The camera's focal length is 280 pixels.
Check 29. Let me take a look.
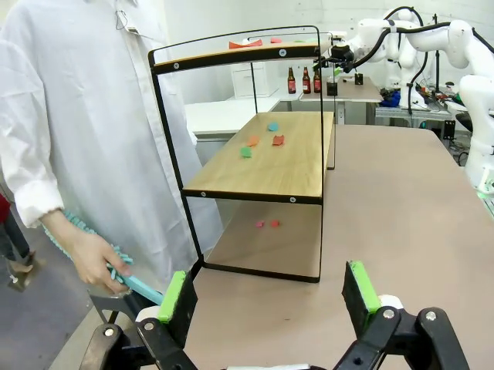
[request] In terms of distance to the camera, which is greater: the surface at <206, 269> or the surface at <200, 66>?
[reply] Of the surface at <206, 269> and the surface at <200, 66>, the more distant from the viewpoint is the surface at <206, 269>.
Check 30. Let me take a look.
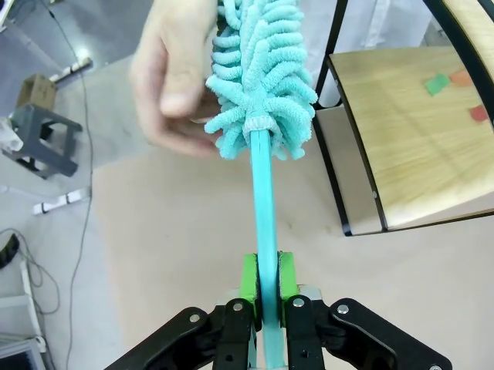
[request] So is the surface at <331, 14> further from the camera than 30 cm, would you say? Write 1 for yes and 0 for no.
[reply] 1
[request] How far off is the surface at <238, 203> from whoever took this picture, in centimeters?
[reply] The surface at <238, 203> is at a depth of 42.2 cm.
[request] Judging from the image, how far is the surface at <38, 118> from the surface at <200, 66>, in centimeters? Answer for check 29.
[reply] A string stretched from the surface at <38, 118> to the surface at <200, 66> would measure 31.9 cm.
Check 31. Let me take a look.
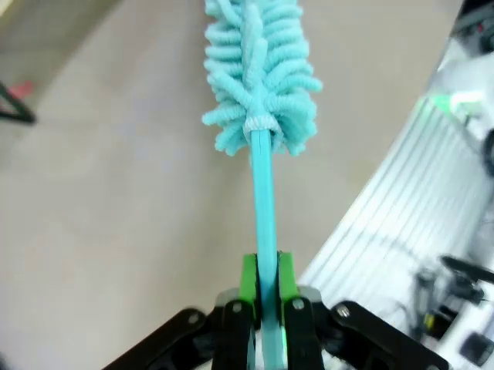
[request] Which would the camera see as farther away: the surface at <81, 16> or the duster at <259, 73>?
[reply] Between the surface at <81, 16> and the duster at <259, 73>, the more distant from the lens is the surface at <81, 16>.
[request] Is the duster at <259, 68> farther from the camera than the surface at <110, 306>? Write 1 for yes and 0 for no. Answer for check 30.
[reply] 0
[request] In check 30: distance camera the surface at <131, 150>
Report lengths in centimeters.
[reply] The surface at <131, 150> appears at a camera distance of 146.2 cm.
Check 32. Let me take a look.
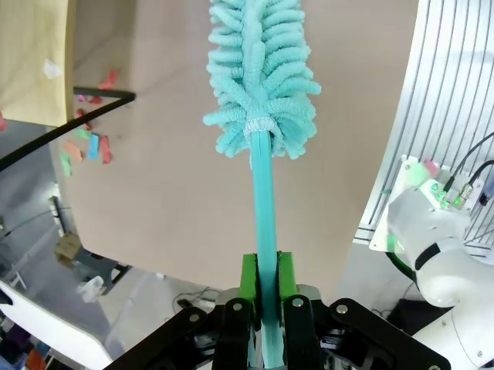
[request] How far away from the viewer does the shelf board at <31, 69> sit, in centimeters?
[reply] Relative to the camera, the shelf board at <31, 69> sits at a depth of 23.6 cm.
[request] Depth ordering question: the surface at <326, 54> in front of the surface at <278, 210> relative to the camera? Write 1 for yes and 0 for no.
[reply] 1
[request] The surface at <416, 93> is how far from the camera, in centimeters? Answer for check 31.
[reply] The surface at <416, 93> is at a depth of 36.2 cm.
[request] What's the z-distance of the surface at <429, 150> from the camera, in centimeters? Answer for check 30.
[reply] Measured from the camera, the surface at <429, 150> is 25.3 cm away.
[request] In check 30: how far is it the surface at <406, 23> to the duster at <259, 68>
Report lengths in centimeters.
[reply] The 3D distance between the surface at <406, 23> and the duster at <259, 68> comes to 48.4 cm.
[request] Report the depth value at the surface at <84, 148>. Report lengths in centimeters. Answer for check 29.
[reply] The surface at <84, 148> lies at roughly 45.4 cm from the camera.
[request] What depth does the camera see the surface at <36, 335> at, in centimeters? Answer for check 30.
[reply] The depth at the surface at <36, 335> is 121.3 cm.
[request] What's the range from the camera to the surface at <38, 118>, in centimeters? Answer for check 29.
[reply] The surface at <38, 118> has a depth from the camera of 37.4 cm.
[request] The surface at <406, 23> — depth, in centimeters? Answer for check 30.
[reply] Looking through the camera, the surface at <406, 23> is about 40.8 cm away.
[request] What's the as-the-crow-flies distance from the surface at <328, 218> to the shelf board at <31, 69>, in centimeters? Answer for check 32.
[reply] Between the surface at <328, 218> and the shelf board at <31, 69>, the distance is 48.7 cm.
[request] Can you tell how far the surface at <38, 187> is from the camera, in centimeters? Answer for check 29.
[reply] The surface at <38, 187> sits 38.5 cm from the camera.
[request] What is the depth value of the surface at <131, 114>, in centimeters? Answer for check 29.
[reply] The depth at the surface at <131, 114> is 50.6 cm.
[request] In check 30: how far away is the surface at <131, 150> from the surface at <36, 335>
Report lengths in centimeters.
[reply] The 3D distance between the surface at <36, 335> and the surface at <131, 150> comes to 134.7 cm.
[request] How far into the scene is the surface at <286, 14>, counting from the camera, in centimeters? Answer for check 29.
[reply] The depth at the surface at <286, 14> is 276.9 cm.
